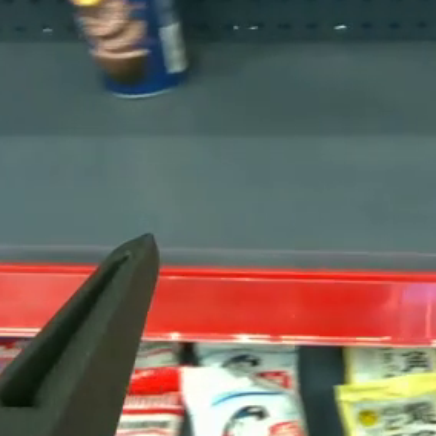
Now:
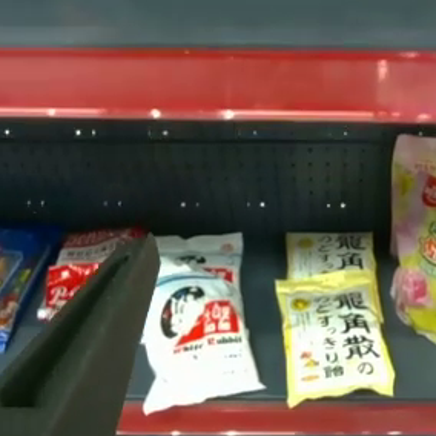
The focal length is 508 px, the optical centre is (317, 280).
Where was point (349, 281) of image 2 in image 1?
[417, 388]
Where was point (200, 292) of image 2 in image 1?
[263, 412]
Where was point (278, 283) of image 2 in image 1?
[339, 388]
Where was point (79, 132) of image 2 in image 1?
hidden
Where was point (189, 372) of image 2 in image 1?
out of view
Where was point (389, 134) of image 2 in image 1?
out of view
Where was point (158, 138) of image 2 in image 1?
hidden
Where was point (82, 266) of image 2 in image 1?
hidden
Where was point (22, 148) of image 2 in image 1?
hidden
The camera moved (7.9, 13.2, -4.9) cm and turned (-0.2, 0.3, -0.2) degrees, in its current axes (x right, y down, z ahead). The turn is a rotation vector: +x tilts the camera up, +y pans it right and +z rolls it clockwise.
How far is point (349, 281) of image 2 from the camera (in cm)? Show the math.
Match in image 1: (417, 388)
Lens distortion: small
With the camera's turn undone = (417, 388) rotated by (0.2, -0.3, 0.2) degrees = (414, 386)
Disparity in y = 386 − 281 = 105 px
Pixels from centre = 386 − 280 = 106 px
Depth = (focal length × move down − pixels from centre × move ahead) ÷ disparity = (508 × 13.2 − 106 × (-4.9)) ÷ 105 = (6705.6 − (-519.4)) ÷ 105 = 7225 ÷ 105 = 68.8 cm
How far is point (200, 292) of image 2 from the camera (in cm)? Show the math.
Match in image 1: (263, 412)
Lens distortion: small
With the camera's turn undone = (263, 412) rotated by (0.2, -0.3, 0.2) degrees = (260, 410)
Disparity in y = 410 − 292 = 118 px
Pixels from centre = 410 − 280 = 130 px
Depth = (focal length × move down − pixels from centre × move ahead) ÷ disparity = (508 × 13.2 − 130 × (-4.9)) ÷ 118 = (6705.6 − (-637)) ÷ 118 = 7342.6 ÷ 118 = 62.2 cm
